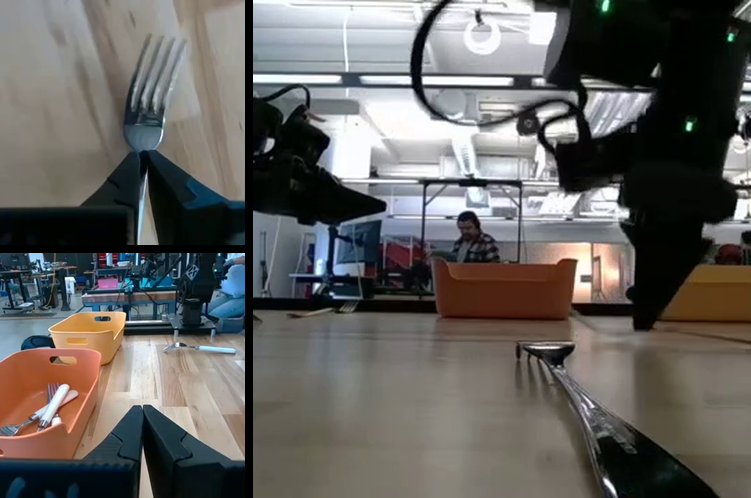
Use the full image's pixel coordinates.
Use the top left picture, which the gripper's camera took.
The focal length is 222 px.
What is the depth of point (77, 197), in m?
0.12
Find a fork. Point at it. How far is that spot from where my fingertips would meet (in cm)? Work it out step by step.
Where the fingertips would meet: pixel (143, 160), depth ≈ 10.9 cm
Fork: pixel (152, 82), depth ≈ 11.7 cm
Forward = object depth - fingertip depth = 11.7 - 10.9 = 0.8 cm
Right of the fingertips ≈ 0.5 cm
Down from the fingertips ≈ -4.0 cm
Distance = √(forward² + right² + down²) = √(0.8² + 0.5² + (-4.0)²) = 4.1 cm
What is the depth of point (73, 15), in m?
0.11
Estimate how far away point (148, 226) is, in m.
0.13
